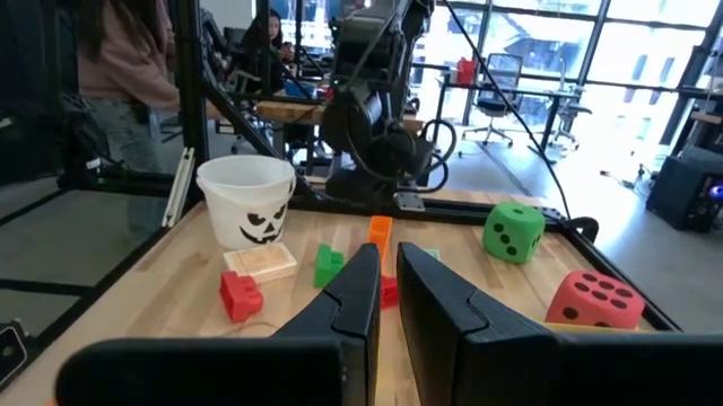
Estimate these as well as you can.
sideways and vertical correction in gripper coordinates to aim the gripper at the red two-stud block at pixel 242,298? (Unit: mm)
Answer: 151 mm to the left; 204 mm down
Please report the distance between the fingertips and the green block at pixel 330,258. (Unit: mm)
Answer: About 429 mm
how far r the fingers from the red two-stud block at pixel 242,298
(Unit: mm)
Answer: About 371 mm
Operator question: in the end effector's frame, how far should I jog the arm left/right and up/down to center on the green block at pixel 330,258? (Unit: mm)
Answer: 55 mm to the left; 208 mm down
